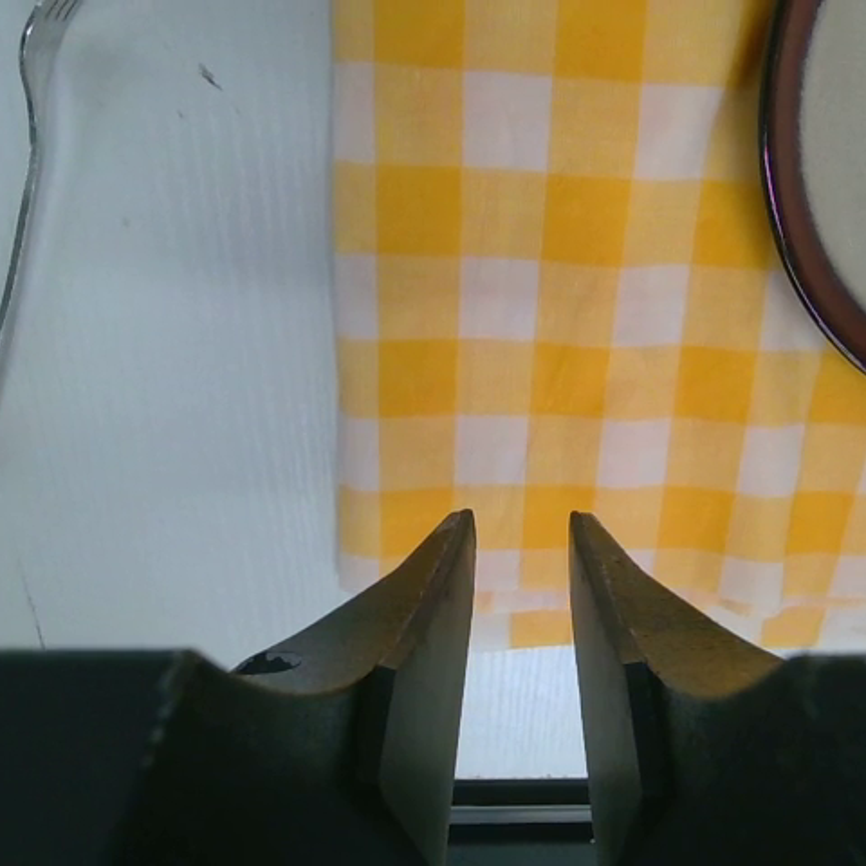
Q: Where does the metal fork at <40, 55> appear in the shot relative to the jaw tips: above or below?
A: above
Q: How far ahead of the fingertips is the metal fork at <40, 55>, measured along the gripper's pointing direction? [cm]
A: 12.1 centimetres
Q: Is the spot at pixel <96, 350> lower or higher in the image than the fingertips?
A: higher
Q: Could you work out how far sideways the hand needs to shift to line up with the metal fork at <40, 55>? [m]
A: left 0.131 metres
